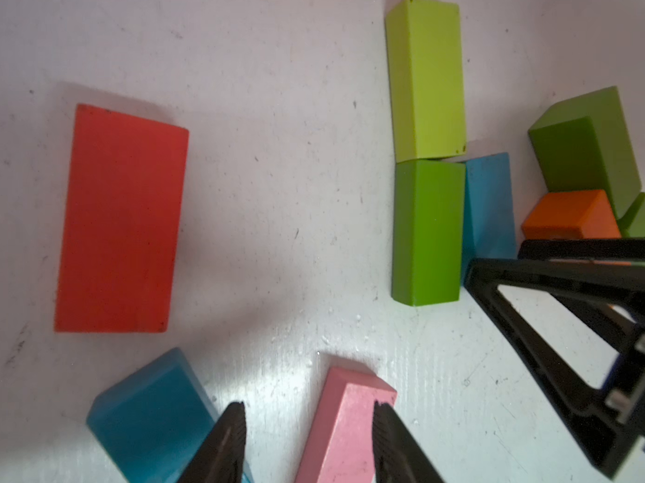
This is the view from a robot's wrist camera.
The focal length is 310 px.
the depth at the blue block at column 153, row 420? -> Around 9.6cm.
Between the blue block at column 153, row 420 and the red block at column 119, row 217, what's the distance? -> That's roughly 6.1cm.
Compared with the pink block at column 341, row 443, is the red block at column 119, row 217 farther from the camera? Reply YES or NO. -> NO.
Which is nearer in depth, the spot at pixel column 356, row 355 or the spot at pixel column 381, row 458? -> Going with the spot at pixel column 381, row 458.
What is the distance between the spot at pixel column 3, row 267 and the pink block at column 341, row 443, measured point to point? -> The distance is about 13.0cm.
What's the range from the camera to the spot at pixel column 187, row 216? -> 10.9cm.
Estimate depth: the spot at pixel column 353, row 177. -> 13.7cm or so.
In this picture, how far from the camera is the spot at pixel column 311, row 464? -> About 12.9cm.
